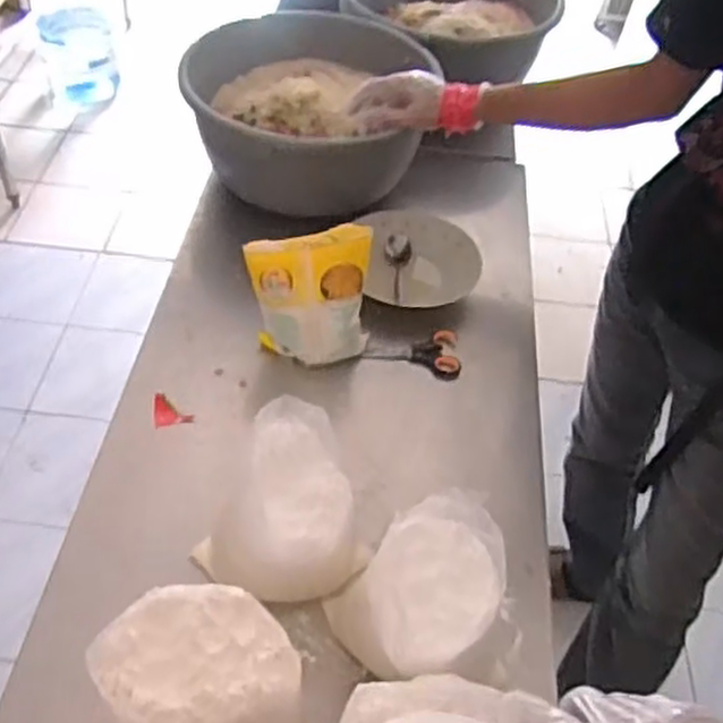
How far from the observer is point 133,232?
8.213 ft

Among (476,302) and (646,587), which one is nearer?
(476,302)

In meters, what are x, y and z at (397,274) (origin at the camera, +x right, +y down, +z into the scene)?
(0.047, -0.115, 1.083)

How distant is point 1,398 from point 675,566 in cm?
162.3

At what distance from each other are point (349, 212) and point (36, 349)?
121.0 centimetres

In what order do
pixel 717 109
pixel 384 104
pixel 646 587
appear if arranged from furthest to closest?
pixel 646 587 → pixel 384 104 → pixel 717 109

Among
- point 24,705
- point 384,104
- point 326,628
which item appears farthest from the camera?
point 384,104

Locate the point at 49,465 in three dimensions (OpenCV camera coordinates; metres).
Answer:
(-0.725, 0.241, 1.835)

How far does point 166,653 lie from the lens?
55.3 cm

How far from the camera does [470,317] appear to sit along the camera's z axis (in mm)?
1106

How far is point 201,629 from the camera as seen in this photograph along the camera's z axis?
1.856ft

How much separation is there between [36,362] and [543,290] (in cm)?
145.4

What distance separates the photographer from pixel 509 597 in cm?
81.7

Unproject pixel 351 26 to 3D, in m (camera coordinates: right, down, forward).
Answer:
(-0.016, -0.521, 1.280)

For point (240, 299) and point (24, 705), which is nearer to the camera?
point (24, 705)

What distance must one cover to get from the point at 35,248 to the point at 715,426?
193.4cm

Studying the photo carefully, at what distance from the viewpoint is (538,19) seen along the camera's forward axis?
142.5cm

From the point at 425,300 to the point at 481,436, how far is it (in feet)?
0.66

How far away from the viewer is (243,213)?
1.21 m

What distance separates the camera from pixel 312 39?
1.30 metres

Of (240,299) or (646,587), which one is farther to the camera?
(646,587)

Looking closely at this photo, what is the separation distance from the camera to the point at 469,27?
1.39 meters

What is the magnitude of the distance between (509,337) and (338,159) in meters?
0.34
